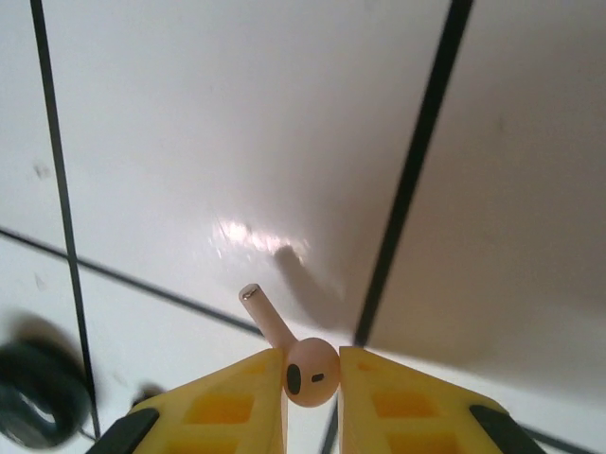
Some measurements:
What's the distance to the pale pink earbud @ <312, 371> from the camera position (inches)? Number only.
3.5
